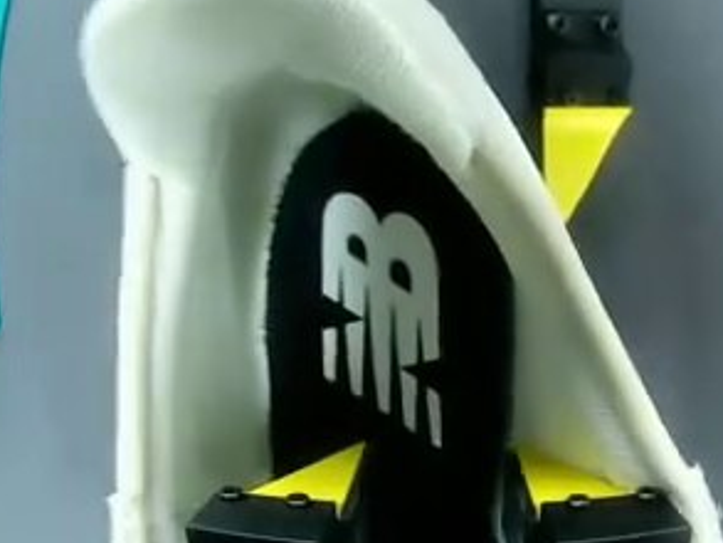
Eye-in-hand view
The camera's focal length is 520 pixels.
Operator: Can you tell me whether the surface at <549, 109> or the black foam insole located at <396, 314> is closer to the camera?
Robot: the surface at <549, 109>
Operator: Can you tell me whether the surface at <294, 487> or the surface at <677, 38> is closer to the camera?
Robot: the surface at <294, 487>
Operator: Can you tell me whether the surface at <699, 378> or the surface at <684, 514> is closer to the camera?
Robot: the surface at <684, 514>
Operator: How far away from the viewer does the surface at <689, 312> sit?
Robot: 5.5 in
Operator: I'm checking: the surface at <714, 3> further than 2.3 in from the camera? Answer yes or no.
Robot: yes
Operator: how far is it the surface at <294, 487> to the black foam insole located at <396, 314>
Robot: 1.8 in
